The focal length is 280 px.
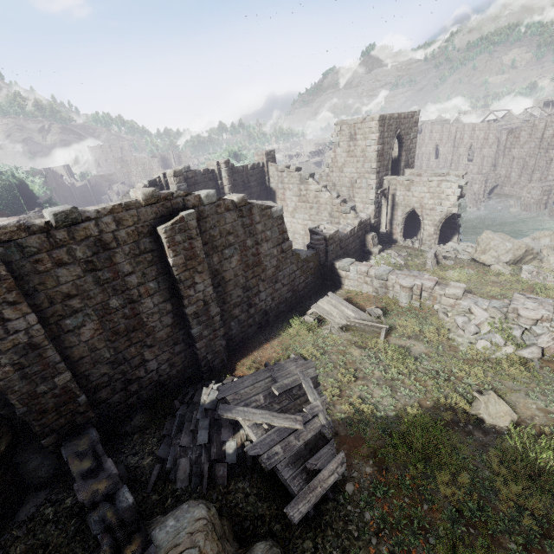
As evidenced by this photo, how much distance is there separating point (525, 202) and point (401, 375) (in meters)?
38.1

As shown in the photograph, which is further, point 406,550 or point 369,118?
point 369,118

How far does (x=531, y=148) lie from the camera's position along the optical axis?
1410 inches

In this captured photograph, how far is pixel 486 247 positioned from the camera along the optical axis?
16.8 m

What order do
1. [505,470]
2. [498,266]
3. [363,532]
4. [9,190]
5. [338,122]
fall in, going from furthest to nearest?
[9,190], [338,122], [498,266], [505,470], [363,532]

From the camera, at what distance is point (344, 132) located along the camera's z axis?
23.2 meters

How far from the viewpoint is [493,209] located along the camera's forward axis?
37531mm

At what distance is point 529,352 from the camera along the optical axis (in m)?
9.83

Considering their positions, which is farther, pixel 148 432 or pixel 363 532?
pixel 148 432

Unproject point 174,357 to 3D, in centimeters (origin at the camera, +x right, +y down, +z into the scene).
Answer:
(-398, 311, 1074)

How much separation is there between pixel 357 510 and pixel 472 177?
49296 millimetres

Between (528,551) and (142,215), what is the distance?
484 inches

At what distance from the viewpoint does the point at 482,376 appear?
9.51m

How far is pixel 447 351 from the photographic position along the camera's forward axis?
11.0 m

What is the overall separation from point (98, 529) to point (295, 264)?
39.2 ft

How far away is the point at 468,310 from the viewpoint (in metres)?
12.7

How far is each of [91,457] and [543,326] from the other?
16.0 m

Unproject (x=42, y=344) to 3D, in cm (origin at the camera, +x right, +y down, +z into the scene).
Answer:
(-614, 176, 727)

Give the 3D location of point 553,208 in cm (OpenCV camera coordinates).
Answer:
(3078, -766, 3083)

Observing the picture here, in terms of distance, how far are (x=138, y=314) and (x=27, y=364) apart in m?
2.95

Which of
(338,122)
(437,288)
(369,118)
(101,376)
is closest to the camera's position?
(101,376)

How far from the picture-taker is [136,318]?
9258 mm

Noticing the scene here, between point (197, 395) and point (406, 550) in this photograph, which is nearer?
point (406, 550)
